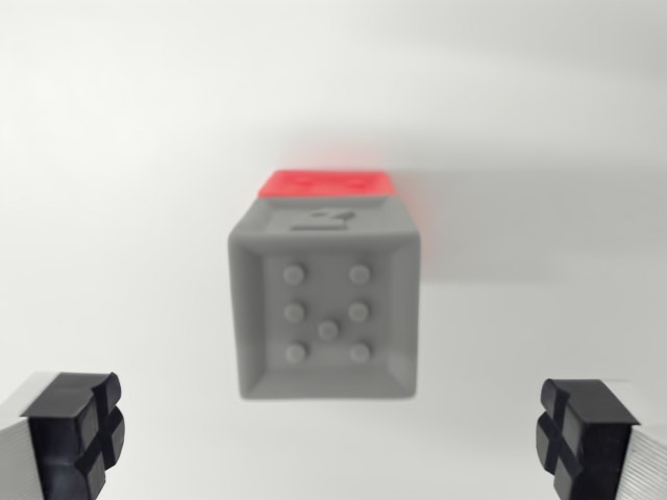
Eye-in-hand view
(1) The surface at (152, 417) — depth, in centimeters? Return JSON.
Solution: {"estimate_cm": 28.5}
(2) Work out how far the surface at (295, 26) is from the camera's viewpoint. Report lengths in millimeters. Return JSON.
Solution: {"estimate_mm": 233}
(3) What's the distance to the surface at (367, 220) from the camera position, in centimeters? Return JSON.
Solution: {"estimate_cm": 17.2}
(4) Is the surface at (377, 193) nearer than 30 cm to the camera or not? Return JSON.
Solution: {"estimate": true}
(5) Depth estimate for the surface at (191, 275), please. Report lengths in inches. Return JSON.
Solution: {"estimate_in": 10.4}
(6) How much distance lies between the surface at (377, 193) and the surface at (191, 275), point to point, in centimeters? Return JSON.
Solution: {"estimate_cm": 11.0}
